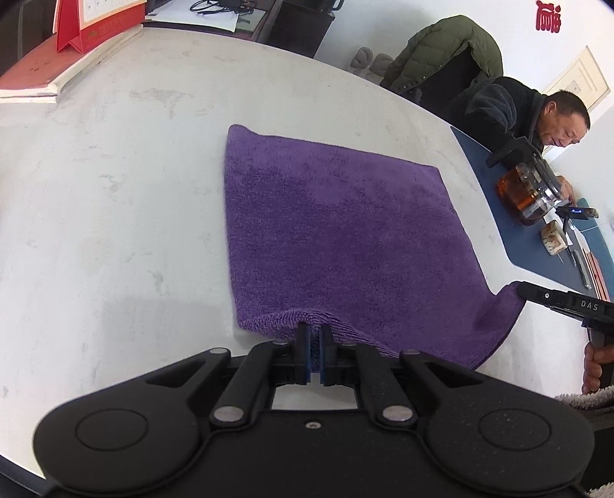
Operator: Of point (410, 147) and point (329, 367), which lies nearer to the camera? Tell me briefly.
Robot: Point (329, 367), by the look of it.
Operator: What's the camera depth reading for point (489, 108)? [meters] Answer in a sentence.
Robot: Its depth is about 0.679 metres.
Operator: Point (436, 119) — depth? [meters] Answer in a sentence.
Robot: I'd estimate 0.576 metres.
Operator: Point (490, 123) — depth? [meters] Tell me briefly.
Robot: Looks like 0.691 metres.
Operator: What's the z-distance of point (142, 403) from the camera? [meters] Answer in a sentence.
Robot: The depth is 0.055 metres.
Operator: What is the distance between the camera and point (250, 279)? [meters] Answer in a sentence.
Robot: I'd say 0.219 metres.
